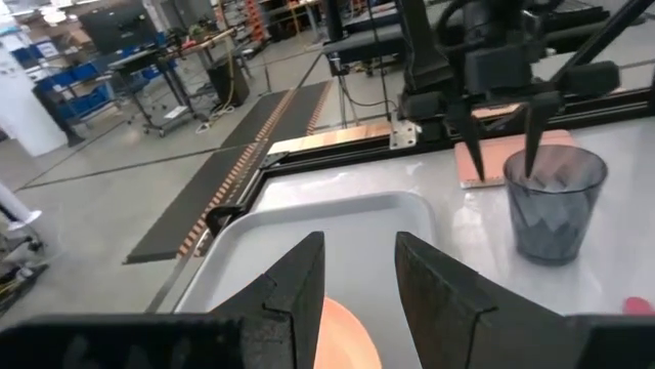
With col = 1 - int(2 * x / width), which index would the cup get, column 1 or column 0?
Column 0.

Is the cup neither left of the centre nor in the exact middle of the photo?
Yes.

